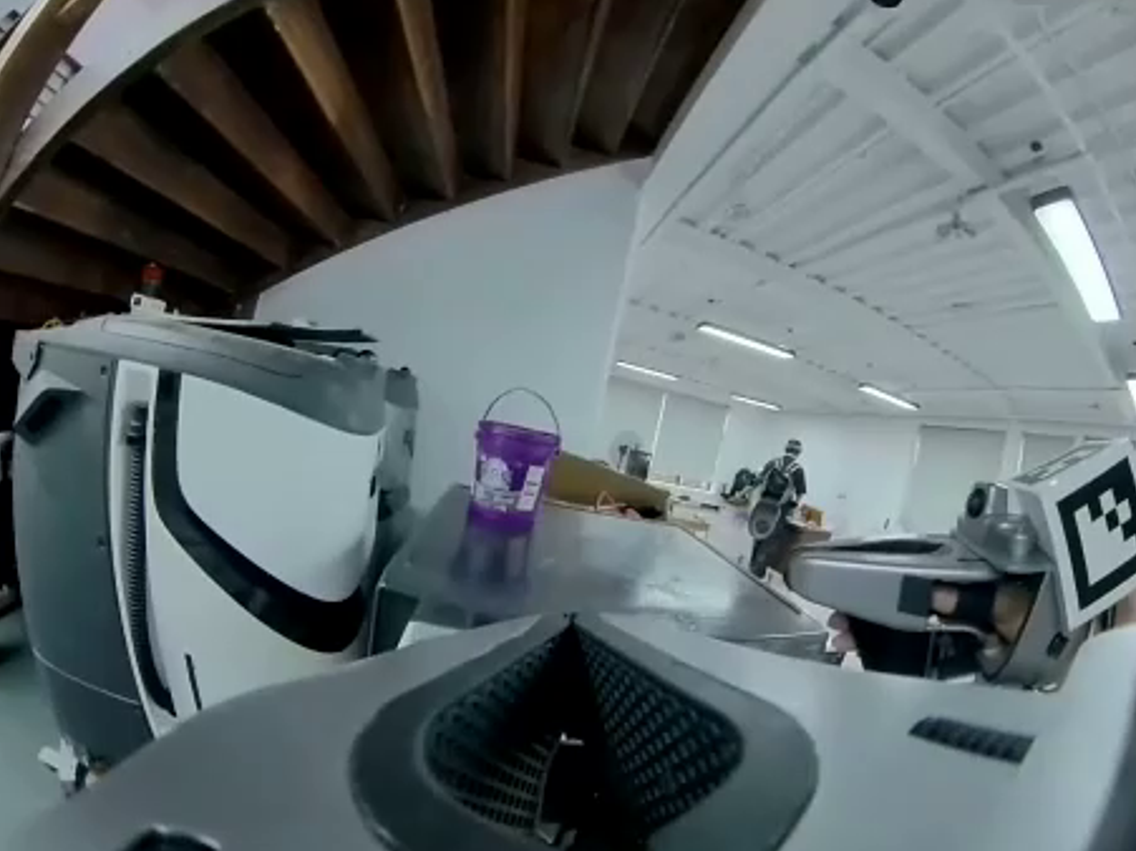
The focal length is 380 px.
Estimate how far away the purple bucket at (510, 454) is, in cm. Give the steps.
Real size ~ 12.7 cm
Opposite edges: (478, 447), (545, 469)
Size in pixels = sqrt((545 - 478)**2 + (469 - 447)**2) = 71 px
Depth = focal length * real size / size in pixels = 380 * 12.7 / 71 = 68.0 cm
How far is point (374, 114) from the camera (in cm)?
101.2
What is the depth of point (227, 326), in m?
0.516
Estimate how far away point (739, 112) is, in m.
1.178
